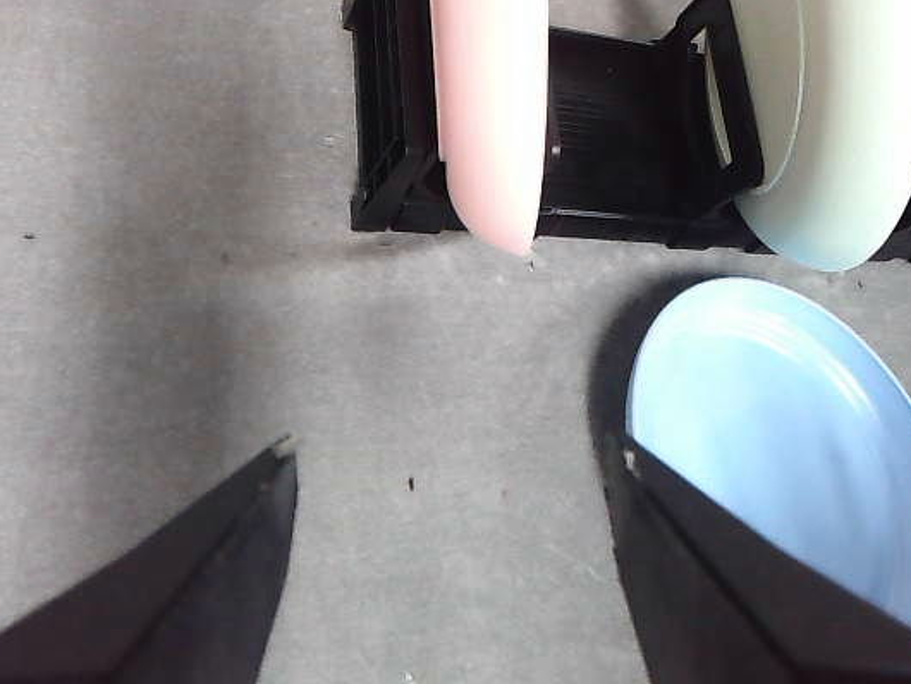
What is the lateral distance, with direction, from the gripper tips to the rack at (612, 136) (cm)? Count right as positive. 8.5
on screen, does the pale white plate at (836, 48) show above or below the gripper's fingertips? Above
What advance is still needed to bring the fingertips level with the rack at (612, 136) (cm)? 31.4
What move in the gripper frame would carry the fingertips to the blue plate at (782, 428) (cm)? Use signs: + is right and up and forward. 17.0, -14.7, 24.7
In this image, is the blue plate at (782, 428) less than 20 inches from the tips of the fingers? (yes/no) Yes
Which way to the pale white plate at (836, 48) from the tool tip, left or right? right
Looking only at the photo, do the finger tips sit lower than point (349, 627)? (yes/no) No
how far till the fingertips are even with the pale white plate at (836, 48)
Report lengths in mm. 176
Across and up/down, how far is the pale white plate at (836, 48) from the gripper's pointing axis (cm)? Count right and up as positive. 13.1, 4.8
